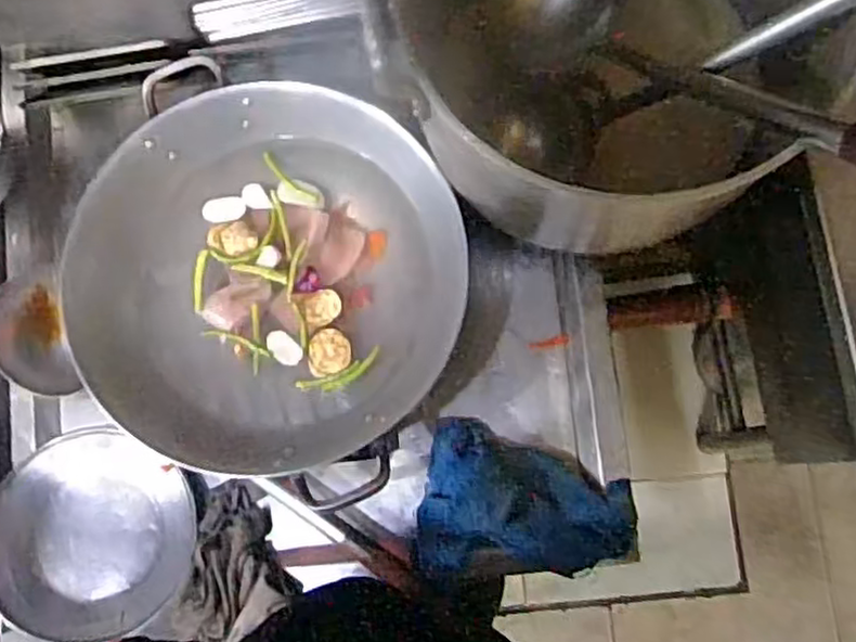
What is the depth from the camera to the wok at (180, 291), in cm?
72.5
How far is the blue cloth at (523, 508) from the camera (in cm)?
72.0
